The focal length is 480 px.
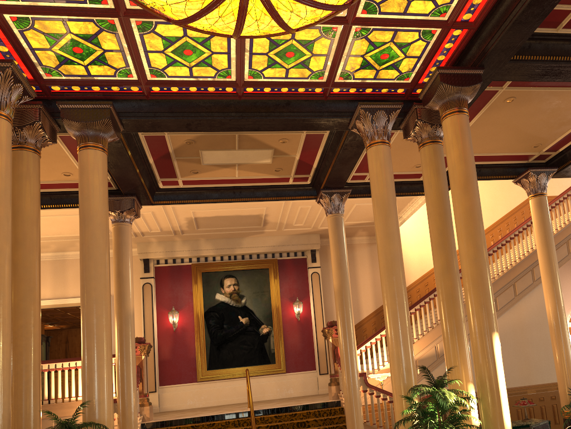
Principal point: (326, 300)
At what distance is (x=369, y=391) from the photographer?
9777mm

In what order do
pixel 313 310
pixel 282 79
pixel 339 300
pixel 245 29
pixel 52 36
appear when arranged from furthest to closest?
1. pixel 313 310
2. pixel 339 300
3. pixel 282 79
4. pixel 52 36
5. pixel 245 29

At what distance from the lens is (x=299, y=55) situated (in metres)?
6.18

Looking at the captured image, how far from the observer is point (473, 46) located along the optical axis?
627 cm

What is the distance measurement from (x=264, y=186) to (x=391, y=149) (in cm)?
279

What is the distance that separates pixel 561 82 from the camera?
748 centimetres

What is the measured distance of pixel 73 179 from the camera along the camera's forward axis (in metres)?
9.07

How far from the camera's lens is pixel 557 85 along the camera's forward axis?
755cm

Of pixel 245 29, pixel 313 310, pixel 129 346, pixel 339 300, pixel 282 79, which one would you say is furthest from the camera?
pixel 313 310

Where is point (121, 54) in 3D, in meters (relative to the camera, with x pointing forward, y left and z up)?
(5.82, 2.47, 2.96)

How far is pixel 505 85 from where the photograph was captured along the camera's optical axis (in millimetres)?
7383

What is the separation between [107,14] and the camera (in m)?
5.13

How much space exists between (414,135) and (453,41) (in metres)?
1.41

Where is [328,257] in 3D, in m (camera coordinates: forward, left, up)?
(15.34, -0.14, 1.37)

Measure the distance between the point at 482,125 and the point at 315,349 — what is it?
804 cm

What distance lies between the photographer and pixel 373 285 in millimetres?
15451

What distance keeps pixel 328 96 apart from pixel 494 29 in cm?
237

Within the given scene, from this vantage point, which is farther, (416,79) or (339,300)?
(339,300)

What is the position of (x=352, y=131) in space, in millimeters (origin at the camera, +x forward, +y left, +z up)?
(7713, -415, 2692)

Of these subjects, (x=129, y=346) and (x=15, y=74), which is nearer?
(x=15, y=74)

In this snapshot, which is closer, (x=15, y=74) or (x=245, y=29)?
(x=245, y=29)

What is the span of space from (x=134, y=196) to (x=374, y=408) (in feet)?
22.3

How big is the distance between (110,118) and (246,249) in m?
8.08
